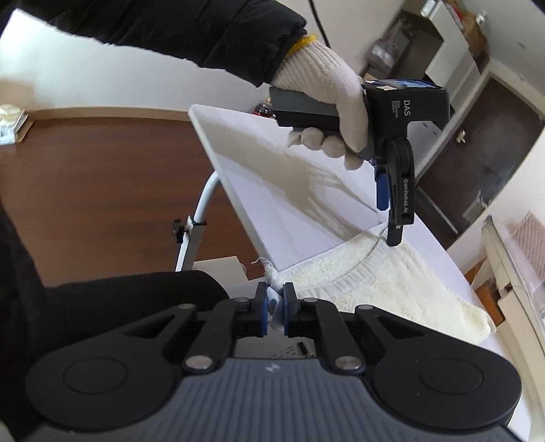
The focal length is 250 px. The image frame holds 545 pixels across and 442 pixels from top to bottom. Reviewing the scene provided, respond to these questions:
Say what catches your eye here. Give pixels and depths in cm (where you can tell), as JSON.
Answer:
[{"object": "black sleeve", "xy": [136, 27]}, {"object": "metal table leg", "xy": [201, 221]}, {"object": "towel", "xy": [391, 282]}, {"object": "dark wooden floor", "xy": [85, 190], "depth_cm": 93.9}]

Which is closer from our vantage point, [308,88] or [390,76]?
[308,88]

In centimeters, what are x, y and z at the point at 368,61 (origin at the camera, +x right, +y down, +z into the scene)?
(83.4, -152.2, 177.7)

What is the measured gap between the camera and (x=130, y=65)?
1.133 meters

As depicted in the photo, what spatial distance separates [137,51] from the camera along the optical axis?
1085 mm

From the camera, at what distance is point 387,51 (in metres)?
1.639

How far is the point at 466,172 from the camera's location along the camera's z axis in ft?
8.216

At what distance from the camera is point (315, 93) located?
0.205 m

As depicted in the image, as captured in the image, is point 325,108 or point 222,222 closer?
point 325,108

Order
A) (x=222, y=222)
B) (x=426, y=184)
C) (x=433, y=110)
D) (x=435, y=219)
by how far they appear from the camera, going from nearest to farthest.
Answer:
(x=433, y=110), (x=222, y=222), (x=435, y=219), (x=426, y=184)

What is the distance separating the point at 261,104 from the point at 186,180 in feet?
2.900

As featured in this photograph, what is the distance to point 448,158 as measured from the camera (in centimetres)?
268.8

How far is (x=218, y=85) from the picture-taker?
60.25 inches

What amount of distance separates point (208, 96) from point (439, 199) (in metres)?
2.975

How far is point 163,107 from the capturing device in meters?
1.503

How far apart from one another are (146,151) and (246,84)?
0.861 metres

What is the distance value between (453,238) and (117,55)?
3.570 meters

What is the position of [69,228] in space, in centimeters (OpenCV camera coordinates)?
(-83.8, -1.0, 78.5)
